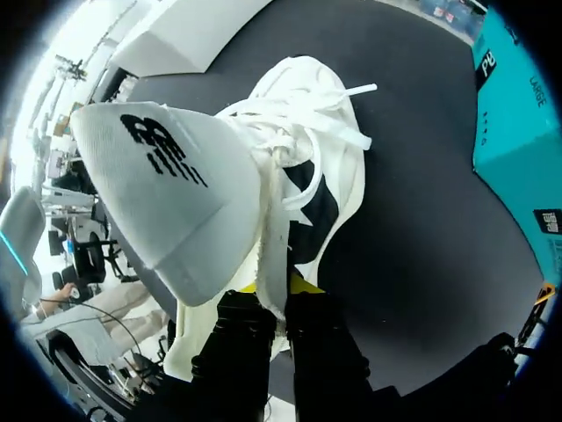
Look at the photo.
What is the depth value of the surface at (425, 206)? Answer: 139mm
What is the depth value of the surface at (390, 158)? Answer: 152mm
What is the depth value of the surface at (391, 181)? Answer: 151mm
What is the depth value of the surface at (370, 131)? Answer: 158mm
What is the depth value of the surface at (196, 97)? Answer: 236mm
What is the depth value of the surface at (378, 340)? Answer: 144mm
